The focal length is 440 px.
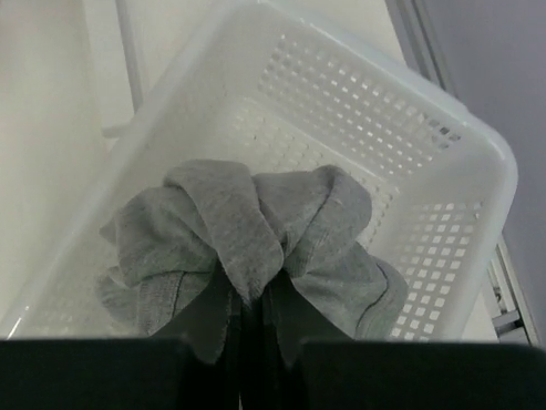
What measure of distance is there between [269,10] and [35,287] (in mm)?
246

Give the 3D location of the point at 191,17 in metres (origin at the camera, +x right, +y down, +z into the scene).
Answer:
(-0.079, -0.181, 0.414)

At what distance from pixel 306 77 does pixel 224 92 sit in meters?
0.07

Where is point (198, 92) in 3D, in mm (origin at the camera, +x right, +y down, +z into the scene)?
(-56, -84, 324)

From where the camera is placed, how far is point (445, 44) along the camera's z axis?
50.0cm

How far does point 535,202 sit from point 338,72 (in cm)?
26.0

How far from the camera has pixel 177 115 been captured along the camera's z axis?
30.6 cm

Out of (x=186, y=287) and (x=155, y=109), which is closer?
(x=186, y=287)

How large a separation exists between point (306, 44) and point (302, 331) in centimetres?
29.4

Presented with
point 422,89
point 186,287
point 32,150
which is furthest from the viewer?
point 32,150

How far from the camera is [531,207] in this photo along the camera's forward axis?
455 mm

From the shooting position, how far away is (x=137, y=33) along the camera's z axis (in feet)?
1.31

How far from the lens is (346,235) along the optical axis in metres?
0.13

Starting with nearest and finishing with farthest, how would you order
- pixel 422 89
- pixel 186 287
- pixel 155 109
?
1. pixel 186 287
2. pixel 155 109
3. pixel 422 89

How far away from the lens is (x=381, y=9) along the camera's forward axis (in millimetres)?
467

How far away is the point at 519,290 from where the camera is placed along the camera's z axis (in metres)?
0.47

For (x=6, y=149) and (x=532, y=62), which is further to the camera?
(x=532, y=62)

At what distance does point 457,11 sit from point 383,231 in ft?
0.87

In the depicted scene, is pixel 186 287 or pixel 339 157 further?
pixel 339 157

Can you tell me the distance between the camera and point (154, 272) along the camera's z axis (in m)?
0.14

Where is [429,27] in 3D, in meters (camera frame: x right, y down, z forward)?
(0.177, -0.202, 0.498)

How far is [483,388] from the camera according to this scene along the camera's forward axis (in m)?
0.03

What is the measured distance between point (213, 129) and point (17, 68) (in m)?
0.18
